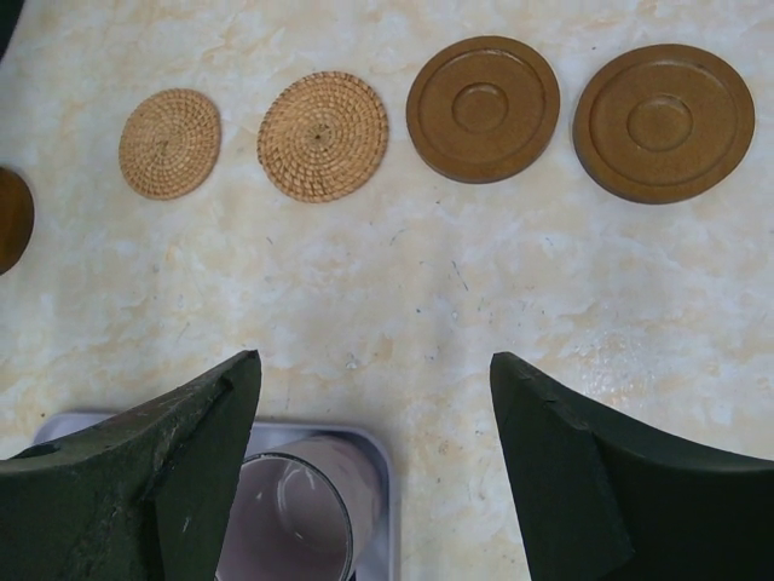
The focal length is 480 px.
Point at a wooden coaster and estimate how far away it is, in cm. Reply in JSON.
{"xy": [665, 118], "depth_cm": 31.7}
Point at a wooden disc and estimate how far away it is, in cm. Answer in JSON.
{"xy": [17, 208], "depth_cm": 42.5}
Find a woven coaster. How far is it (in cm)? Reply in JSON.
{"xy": [323, 132], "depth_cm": 37.1}
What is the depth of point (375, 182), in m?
0.362
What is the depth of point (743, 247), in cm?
30.2
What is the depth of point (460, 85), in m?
0.347
